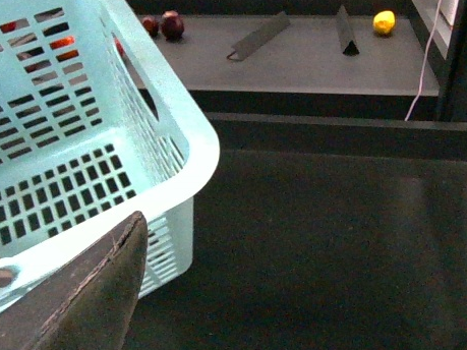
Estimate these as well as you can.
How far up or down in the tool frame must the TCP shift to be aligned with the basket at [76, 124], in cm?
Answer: 14.8 down
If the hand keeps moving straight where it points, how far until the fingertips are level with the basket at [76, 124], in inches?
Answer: 13.0
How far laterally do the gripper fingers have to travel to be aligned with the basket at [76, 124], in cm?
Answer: 24.2 to the left
